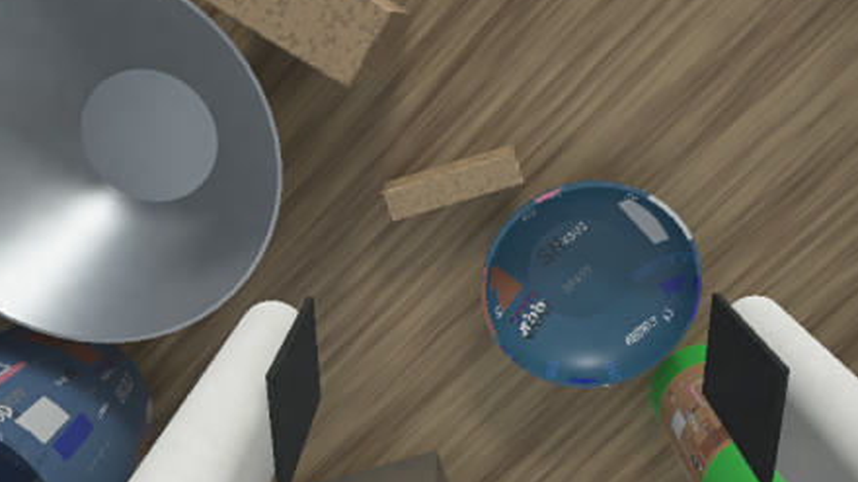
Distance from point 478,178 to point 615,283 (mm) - 86 mm
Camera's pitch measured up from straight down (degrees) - 20 deg
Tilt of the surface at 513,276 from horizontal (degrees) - 30 deg
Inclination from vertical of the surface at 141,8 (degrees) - 38 deg
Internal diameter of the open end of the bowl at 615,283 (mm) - 91 mm
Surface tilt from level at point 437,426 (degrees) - 0 deg
